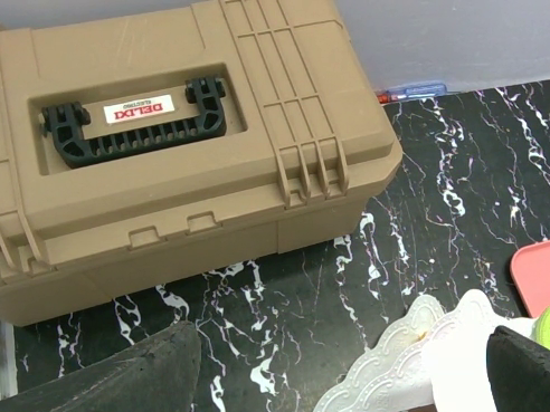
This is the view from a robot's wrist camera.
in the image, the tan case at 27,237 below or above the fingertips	Above.
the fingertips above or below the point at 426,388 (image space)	Above.
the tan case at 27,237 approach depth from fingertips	17.6 centimetres.
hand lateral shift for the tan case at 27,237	Left: 24.7 centimetres.
